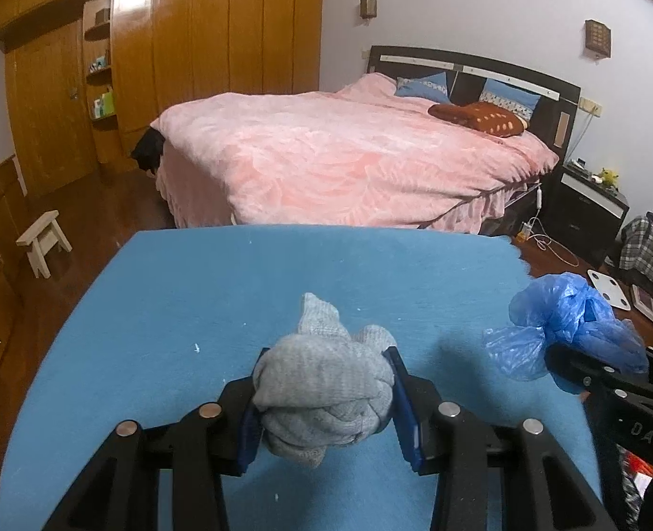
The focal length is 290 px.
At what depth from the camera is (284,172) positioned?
1.708ft

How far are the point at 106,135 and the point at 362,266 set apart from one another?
305.2cm

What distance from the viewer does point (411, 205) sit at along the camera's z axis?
0.618m

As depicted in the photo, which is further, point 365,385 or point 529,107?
point 529,107

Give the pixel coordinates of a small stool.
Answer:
(43,240)

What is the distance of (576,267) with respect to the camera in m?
1.214

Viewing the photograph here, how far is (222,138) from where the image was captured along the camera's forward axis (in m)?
0.610

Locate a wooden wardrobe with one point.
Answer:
(162, 50)

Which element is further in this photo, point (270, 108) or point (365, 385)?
point (270, 108)

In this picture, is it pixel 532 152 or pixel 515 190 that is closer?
pixel 515 190

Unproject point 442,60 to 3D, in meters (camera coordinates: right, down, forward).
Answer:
(0.929, -1.684, 1.808)

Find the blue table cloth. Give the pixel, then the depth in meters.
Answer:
(234, 297), 0.294 meters

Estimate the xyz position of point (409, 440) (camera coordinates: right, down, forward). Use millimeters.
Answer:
(24, 50, 70)

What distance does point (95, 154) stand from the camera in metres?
2.190

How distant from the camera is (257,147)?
0.559m

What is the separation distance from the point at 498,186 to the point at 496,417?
3.031ft

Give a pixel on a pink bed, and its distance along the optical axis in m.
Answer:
[353, 155], 0.603 m

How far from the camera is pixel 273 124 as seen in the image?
741 mm

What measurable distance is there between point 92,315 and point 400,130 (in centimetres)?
98.3

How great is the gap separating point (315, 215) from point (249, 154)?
0.197m

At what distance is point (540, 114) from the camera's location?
4.450ft
